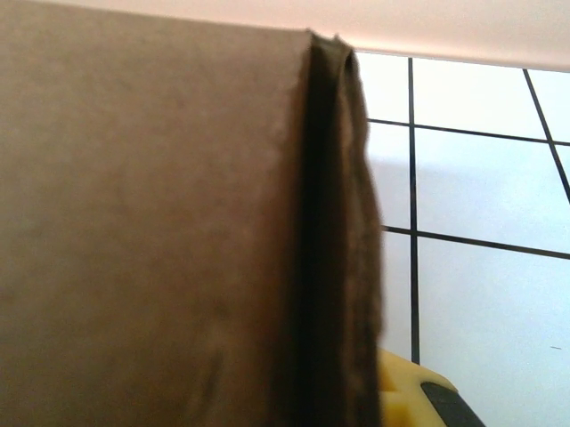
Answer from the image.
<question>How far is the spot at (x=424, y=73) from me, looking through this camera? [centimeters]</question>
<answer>Approx. 30.8 centimeters</answer>
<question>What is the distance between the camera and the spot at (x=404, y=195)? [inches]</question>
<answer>Approx. 8.9 inches</answer>
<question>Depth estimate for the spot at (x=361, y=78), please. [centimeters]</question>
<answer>Approx. 30.4 centimeters</answer>
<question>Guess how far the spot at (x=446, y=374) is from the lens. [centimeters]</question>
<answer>Approx. 16.3 centimeters</answer>
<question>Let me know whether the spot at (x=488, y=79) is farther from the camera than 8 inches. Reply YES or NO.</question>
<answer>YES</answer>
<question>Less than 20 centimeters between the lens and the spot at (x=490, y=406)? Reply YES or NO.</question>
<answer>YES</answer>
